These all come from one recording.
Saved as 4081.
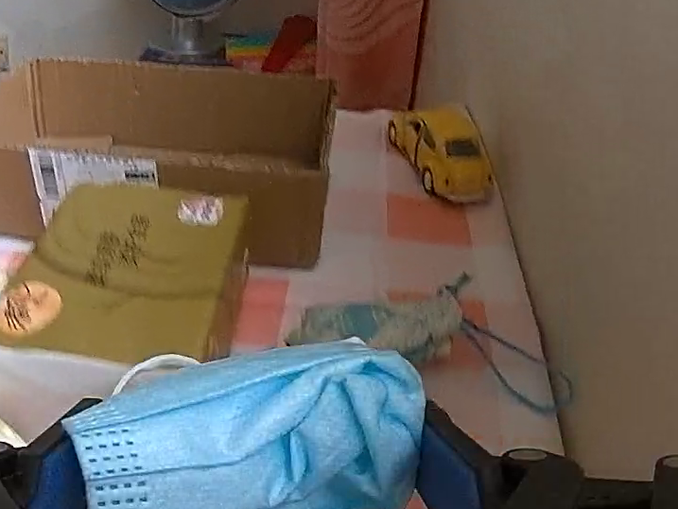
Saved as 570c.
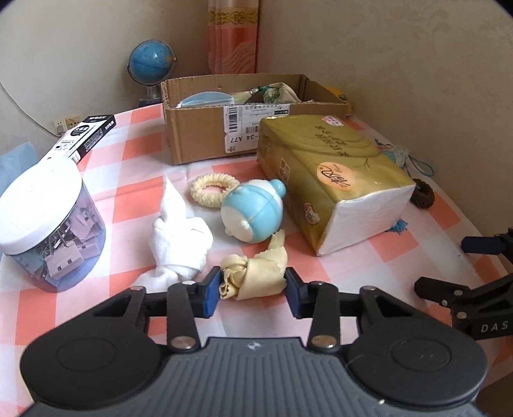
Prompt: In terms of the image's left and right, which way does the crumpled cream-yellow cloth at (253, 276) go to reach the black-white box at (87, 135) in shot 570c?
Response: left

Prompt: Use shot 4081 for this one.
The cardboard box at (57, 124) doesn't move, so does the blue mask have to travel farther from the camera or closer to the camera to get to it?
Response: farther

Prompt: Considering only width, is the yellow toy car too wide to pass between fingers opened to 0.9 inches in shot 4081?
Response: yes

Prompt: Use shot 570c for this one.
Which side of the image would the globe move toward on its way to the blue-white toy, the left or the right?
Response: right

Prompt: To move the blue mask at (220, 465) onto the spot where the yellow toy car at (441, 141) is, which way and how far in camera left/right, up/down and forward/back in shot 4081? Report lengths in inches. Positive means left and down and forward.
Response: (-5.2, -4.5, +14.3)

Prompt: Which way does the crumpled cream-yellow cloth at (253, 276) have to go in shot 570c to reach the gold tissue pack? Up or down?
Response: up

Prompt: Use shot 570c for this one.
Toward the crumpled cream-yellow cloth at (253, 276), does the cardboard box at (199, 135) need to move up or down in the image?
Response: down

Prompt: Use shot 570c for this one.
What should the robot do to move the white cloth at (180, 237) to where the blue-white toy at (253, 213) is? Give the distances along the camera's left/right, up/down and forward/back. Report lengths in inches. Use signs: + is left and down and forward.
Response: (-1.9, -0.6, +0.5)

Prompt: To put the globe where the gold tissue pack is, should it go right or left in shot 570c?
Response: right

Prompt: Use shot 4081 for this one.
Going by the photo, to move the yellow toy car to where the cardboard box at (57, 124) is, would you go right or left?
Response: left

